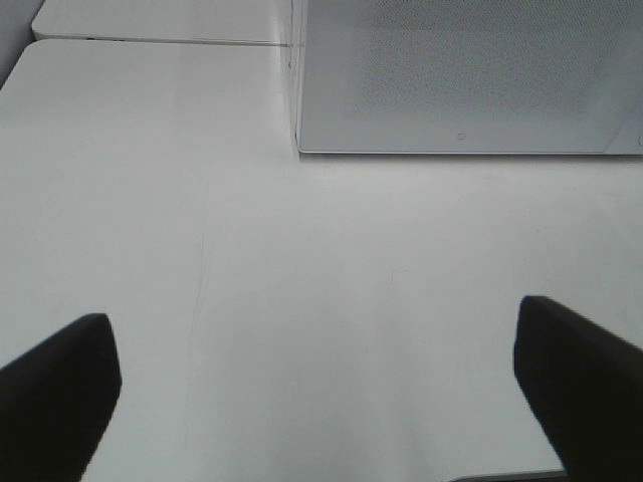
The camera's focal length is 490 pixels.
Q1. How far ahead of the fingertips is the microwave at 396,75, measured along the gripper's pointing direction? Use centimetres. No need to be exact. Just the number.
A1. 39

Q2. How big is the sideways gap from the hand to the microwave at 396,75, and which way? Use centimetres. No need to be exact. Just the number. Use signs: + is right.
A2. 8

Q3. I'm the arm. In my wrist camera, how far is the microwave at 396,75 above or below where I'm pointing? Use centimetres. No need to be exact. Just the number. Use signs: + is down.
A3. -3

